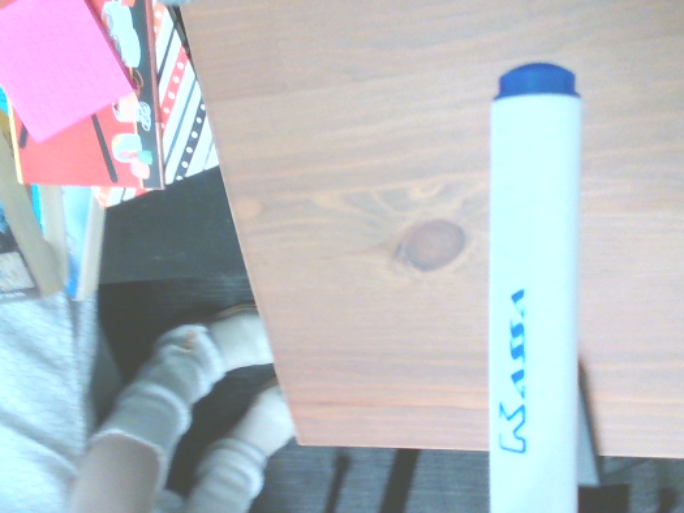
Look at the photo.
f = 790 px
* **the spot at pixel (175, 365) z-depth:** 48 inches
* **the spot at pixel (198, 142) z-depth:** 26 inches
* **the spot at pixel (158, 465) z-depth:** 41 inches
